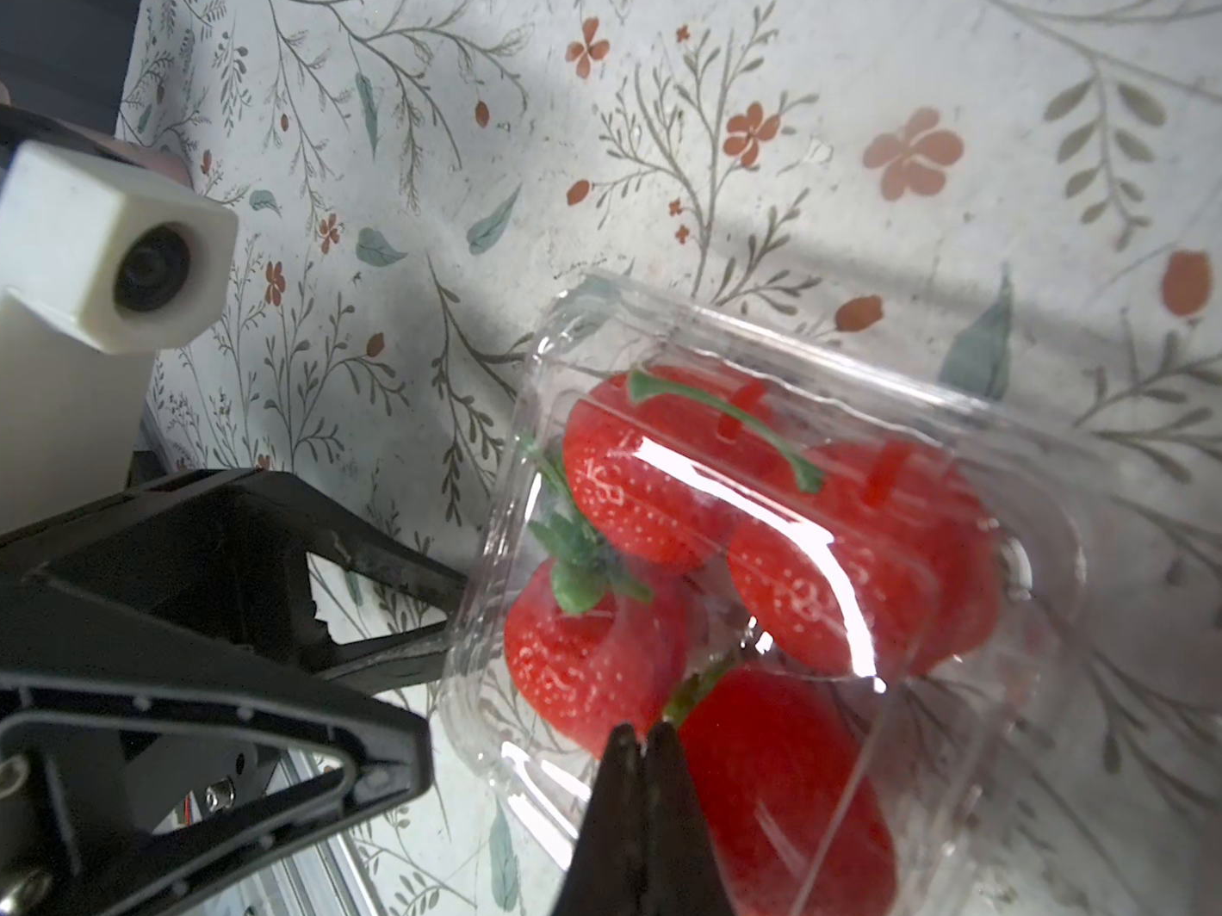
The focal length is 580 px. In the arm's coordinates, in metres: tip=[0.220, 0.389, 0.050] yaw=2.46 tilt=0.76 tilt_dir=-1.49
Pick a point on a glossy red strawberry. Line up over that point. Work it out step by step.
Glossy red strawberry: at (765, 814)
Spot straight below the gripper: (752, 681)
Offset right in the image ~ 0.020 m
Offset up in the image ~ -0.003 m
Image right, in the arm's axes = (cos(yaw), sin(yaw)) = (cos(2.46), sin(2.46)) = (-0.777, 0.630)
Image up, in the arm's axes = (-sin(yaw), cos(yaw)) = (-0.630, -0.777)
Move = offset right * image right + offset up * image up = 0.020 * (-0.777, 0.630) + (-0.003) * (-0.630, -0.777) = (-0.014, 0.015) m
Goal = tip + move = (0.220, 0.389) + (-0.014, 0.015) = (0.206, 0.404) m
Length of the move = sqrt((-0.014)**2 + 0.015**2) = 0.021 m
Lined up before moving (within 0.02 m)? 0.021 >= 0.02, so no
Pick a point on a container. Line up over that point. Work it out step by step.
Container: at (799, 553)
Spot straight below the gripper: (752, 681)
Offset right in the image ~ 0.022 m
Offset up in the image ~ 0.031 m
Image right, in the arm's axes = (cos(yaw), sin(yaw)) = (cos(2.46), sin(2.46)) = (-0.777, 0.630)
Image up, in the arm's axes = (-sin(yaw), cos(yaw)) = (-0.630, -0.777)
Move = offset right * image right + offset up * image up = 0.022 * (-0.777, 0.630) + 0.031 * (-0.630, -0.777) = (-0.037, -0.010) m
Goal = tip + move = (0.220, 0.389) + (-0.037, -0.010) = (0.183, 0.379) m
Length of the move = sqrt((-0.037)**2 + (-0.010)**2) = 0.038 m
Lined up before moving (within 0.02 m)? 0.038 >= 0.02, so no
